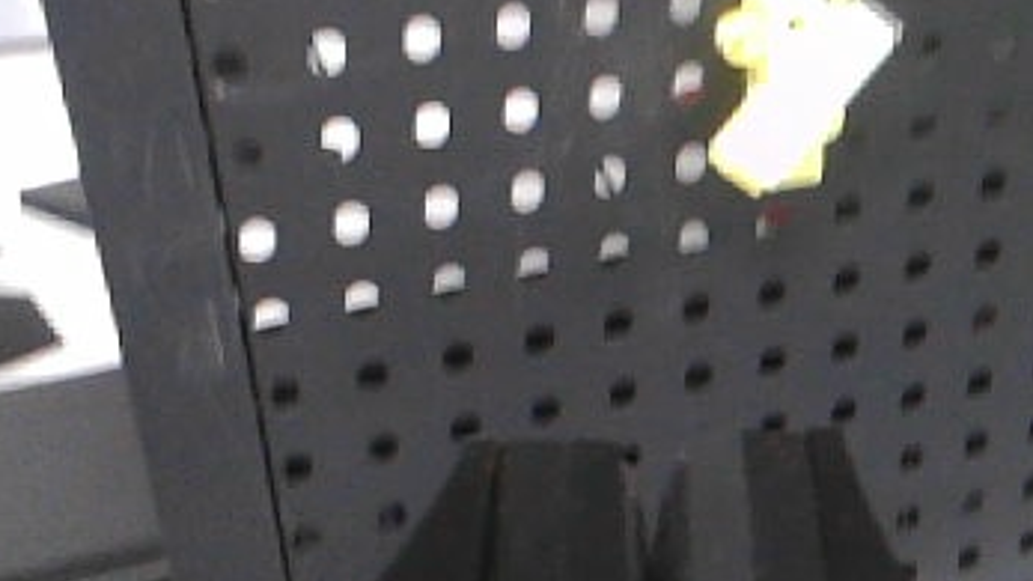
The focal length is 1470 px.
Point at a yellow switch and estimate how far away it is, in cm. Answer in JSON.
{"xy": [808, 46], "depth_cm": 25.7}
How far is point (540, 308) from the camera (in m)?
0.276
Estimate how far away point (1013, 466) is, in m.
0.329
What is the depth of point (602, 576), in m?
0.093
